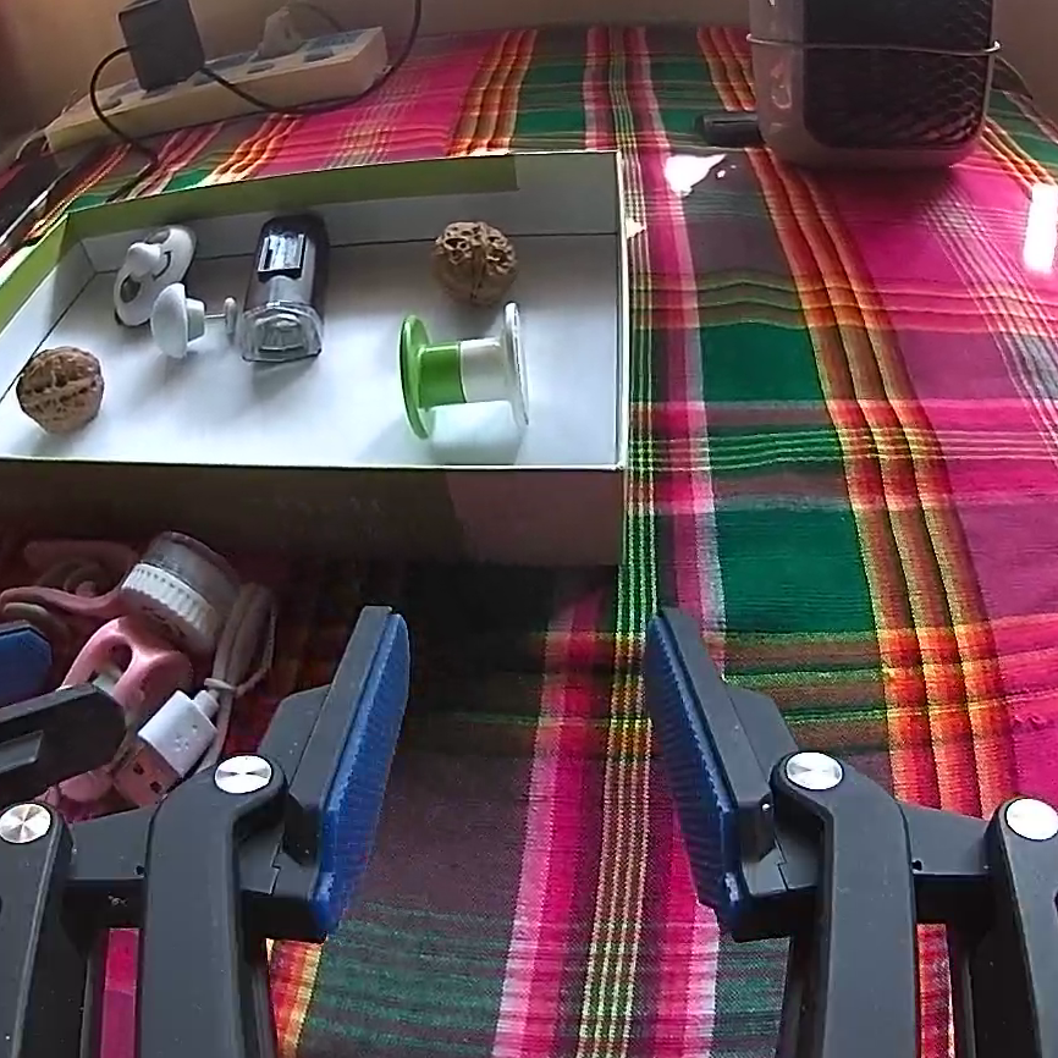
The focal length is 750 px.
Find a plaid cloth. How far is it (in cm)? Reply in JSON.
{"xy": [968, 478], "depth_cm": 18.0}
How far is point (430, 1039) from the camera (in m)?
0.106
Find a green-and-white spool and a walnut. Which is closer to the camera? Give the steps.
Green-and-white spool: pixel (473, 368), depth ≈ 19.3 cm
Walnut: pixel (473, 263), depth ≈ 23.3 cm
Depths: 19.3 < 23.3
Closer to the camera: green-and-white spool
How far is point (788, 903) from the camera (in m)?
0.063
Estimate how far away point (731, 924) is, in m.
0.065
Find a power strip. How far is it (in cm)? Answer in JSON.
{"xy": [337, 65], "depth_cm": 40.9}
